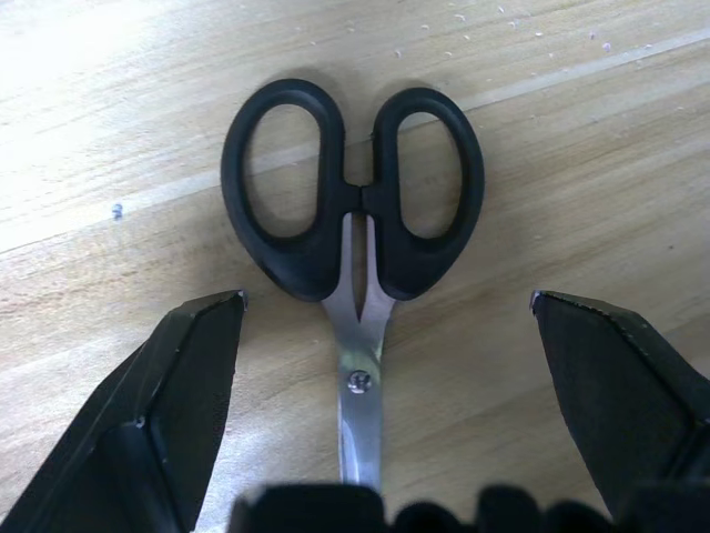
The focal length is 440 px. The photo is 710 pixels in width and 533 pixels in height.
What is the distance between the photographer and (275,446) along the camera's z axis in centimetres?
11.1

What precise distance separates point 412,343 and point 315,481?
44 millimetres

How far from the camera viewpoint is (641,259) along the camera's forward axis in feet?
0.429

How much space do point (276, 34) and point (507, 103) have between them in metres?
0.066

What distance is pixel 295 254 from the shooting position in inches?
4.19

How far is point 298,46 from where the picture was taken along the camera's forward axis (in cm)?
11.3

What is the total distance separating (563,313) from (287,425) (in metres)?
0.072

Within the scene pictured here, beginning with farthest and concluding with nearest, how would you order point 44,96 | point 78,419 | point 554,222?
point 554,222
point 44,96
point 78,419

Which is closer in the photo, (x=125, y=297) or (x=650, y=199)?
(x=125, y=297)

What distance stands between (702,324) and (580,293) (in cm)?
4.6

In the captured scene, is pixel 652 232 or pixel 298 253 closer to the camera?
pixel 298 253

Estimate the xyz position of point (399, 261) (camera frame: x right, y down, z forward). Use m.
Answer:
(0.011, -0.003, 0.109)

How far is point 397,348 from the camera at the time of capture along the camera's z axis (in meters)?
0.116

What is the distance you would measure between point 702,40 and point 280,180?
0.142 metres

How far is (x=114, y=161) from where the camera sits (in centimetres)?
10.6

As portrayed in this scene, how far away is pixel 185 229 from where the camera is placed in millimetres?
108

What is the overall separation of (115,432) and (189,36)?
0.097m

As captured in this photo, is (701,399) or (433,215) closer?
(701,399)

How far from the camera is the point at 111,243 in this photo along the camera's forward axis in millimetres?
106

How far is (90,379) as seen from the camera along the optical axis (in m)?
0.105

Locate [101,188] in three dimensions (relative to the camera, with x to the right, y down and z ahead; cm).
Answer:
(-6.3, -2.1, 10.6)

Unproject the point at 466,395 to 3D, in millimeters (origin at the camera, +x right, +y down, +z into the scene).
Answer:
(31, 34, 119)

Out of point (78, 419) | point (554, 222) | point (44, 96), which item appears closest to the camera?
point (78, 419)
